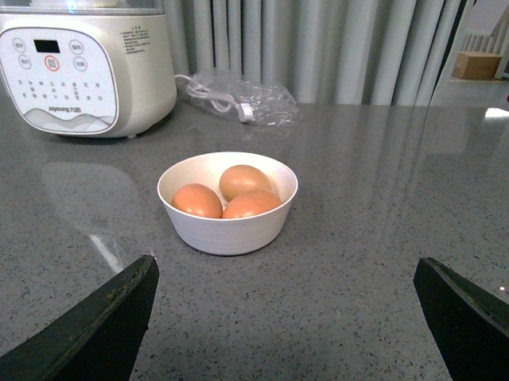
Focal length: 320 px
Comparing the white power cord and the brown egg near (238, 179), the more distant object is the white power cord.
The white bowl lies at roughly 0.23 meters from the camera.
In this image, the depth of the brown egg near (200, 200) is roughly 0.25 meters.
